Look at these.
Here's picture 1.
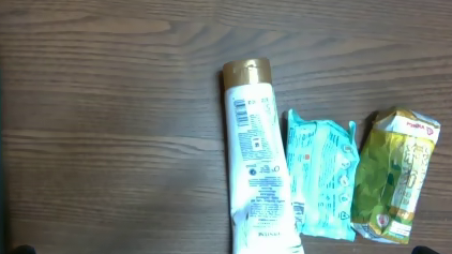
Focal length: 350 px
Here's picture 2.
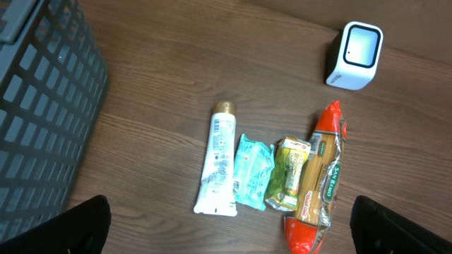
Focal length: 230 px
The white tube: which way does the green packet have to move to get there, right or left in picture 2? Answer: left
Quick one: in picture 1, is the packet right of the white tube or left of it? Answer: right
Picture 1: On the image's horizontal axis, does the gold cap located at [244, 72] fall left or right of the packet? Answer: left
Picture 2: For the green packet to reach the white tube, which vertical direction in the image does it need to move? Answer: down
